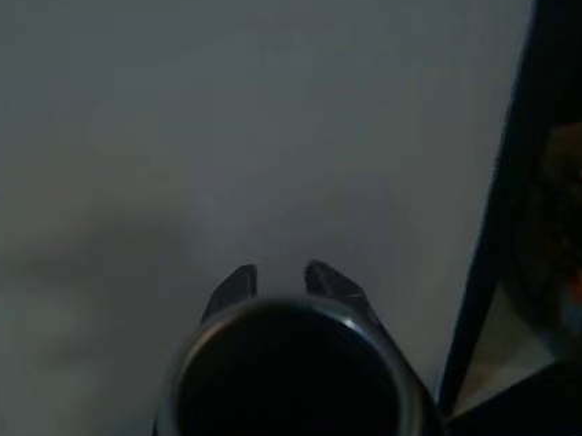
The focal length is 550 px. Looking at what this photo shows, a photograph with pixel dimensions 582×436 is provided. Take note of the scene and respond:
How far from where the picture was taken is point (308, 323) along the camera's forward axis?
0.07m

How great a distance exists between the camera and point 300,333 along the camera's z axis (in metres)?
0.07

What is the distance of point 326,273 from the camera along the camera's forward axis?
0.09 metres

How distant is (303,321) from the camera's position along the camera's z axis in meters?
0.07

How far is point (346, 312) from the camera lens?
0.07 meters

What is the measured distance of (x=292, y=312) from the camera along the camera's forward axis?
6.8 centimetres

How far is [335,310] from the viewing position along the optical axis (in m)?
0.07

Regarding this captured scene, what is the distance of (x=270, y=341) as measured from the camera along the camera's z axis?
2.72 inches

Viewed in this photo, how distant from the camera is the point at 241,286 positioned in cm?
8.1
